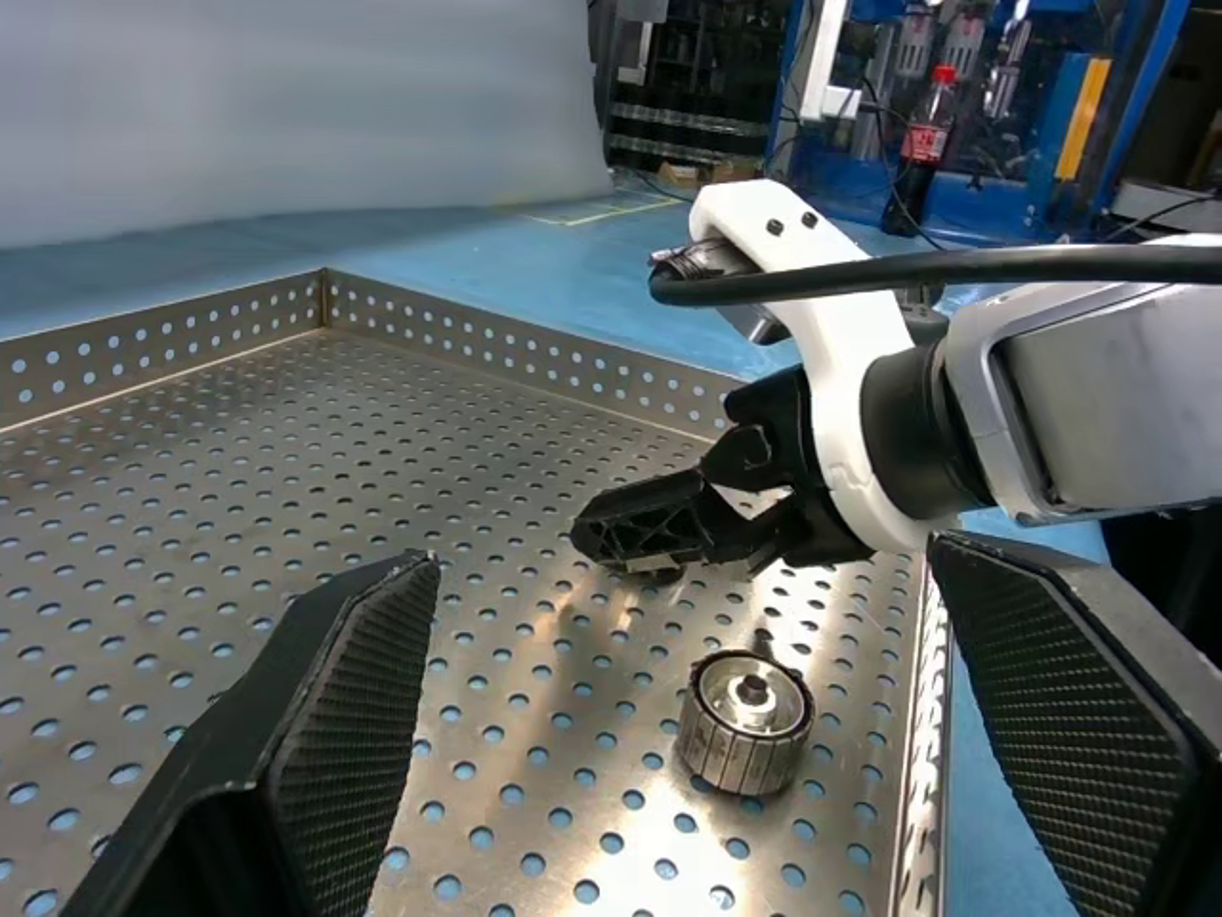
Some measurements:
- In the real world, how wide is the metal roller? (in inches) Just the number.
= 1.3
- So how far away from us is the metal roller in this picture? (in inches) Just the number.
= 8.1
